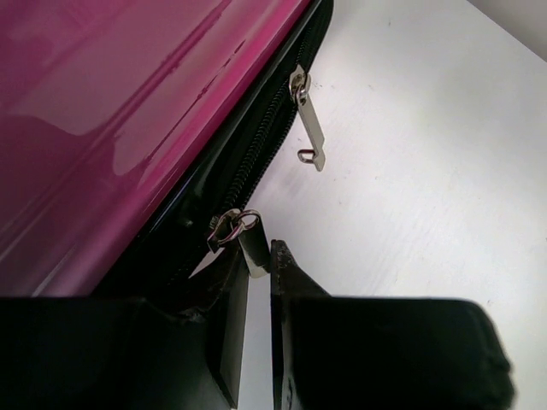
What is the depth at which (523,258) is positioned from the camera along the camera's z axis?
0.943 ft

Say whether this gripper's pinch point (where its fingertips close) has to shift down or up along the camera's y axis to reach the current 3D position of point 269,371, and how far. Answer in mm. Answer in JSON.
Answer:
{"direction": "down", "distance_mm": 86}

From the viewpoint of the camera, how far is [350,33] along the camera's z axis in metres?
0.315

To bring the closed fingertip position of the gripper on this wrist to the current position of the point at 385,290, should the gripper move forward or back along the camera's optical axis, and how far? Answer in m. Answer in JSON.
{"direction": "forward", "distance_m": 0.096}

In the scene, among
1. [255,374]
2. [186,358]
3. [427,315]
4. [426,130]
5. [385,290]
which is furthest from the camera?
[426,130]

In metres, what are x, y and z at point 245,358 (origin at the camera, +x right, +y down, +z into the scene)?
(-0.017, 0.094, 0.208)

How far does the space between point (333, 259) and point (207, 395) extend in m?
0.178

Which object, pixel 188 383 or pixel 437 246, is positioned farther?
pixel 437 246

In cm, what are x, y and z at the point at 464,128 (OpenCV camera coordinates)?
(18.1, -7.6, 31.6)

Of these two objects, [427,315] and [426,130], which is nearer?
[427,315]

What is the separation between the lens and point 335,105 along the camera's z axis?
285 mm

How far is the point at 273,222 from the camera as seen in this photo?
0.239 meters

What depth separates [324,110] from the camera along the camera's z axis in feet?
0.920

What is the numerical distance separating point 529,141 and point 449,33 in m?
0.139

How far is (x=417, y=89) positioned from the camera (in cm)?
31.6

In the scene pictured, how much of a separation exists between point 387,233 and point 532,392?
0.160 metres

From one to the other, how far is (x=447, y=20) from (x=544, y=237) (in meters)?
0.244

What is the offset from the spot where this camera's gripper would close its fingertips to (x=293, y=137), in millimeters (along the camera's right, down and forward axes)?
(22, -73, 115)

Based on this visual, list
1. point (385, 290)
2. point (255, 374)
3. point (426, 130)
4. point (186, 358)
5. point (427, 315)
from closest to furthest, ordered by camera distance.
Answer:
point (427, 315), point (186, 358), point (255, 374), point (385, 290), point (426, 130)

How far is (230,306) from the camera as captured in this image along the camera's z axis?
94 millimetres

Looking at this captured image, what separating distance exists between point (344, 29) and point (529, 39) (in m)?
0.240

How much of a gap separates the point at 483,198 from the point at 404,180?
0.080 meters

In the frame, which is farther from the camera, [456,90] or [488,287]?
[456,90]

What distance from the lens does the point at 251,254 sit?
13.8 centimetres

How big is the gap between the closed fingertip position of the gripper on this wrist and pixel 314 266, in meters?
0.098

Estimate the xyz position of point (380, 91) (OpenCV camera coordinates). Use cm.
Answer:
(9.7, -10.5, 30.3)

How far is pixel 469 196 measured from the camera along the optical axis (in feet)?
0.959
